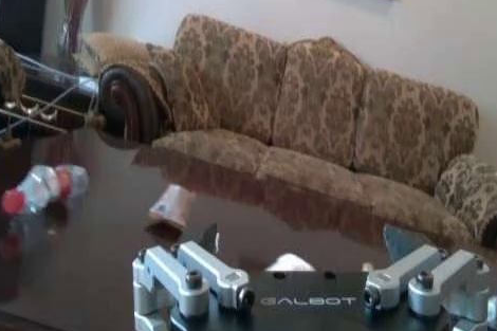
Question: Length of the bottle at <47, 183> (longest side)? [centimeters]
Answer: 17.3 centimeters.

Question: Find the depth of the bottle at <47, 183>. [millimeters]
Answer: 699 millimeters.

